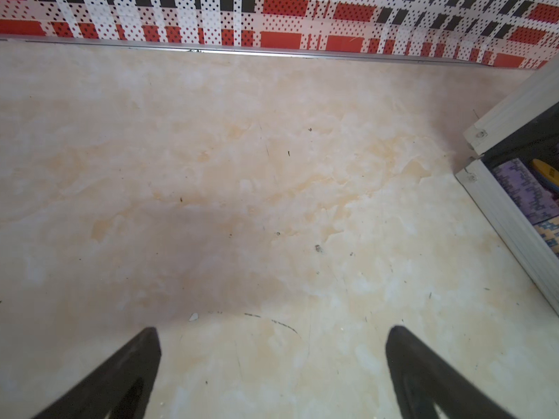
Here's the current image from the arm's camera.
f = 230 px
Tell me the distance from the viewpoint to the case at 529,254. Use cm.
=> 26.7 cm.
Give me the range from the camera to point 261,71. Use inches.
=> 13.3 in.
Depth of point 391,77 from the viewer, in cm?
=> 38.8 cm.
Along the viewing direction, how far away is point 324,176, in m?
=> 0.275 m.
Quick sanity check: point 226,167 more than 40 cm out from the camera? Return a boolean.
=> False
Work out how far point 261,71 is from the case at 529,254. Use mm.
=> 385 mm.
